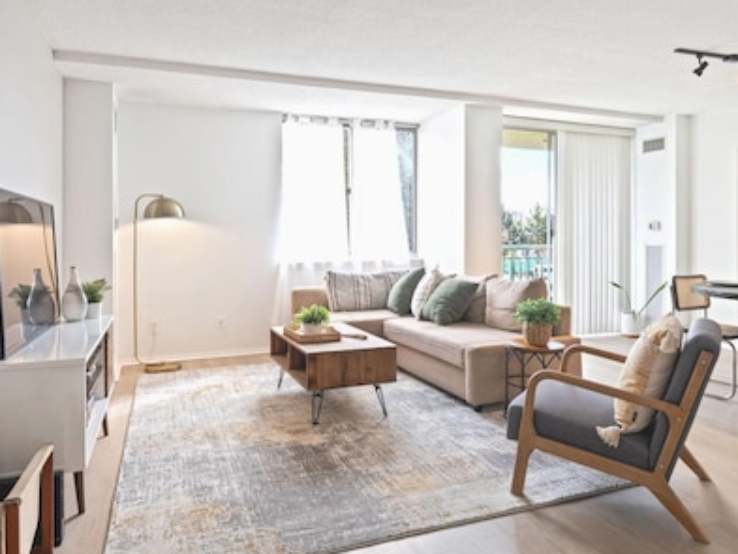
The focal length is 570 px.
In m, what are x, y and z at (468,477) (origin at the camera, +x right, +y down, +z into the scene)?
(0.48, 0.96, 2.80)

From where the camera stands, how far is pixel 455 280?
190 inches

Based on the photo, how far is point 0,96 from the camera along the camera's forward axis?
105 inches

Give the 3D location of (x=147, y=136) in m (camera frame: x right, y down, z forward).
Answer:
(-2.10, -1.35, 5.39)

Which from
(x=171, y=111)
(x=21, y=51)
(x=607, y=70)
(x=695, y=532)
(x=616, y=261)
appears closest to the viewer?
(x=695, y=532)

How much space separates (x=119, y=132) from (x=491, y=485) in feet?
14.8

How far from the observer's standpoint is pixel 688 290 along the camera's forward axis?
4.80 meters

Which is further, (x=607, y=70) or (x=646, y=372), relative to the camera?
(x=607, y=70)

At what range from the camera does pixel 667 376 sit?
230 centimetres

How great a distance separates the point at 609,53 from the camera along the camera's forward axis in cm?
405

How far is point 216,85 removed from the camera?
4.71 meters

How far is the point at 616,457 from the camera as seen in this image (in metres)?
2.35

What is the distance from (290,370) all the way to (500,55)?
2.74 m

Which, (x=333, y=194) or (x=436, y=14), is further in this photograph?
(x=333, y=194)

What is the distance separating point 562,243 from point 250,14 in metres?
4.67

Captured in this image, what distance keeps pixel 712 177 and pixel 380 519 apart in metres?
5.52

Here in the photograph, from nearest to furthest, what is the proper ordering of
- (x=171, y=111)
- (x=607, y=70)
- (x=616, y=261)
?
(x=607, y=70)
(x=171, y=111)
(x=616, y=261)

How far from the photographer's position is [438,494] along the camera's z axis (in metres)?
2.62

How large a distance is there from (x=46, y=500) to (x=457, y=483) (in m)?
1.71

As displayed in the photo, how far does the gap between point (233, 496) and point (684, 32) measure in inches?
150

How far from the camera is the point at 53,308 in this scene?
3.07 meters

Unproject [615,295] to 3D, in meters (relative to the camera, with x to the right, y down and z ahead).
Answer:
(3.05, 0.22, 7.05)
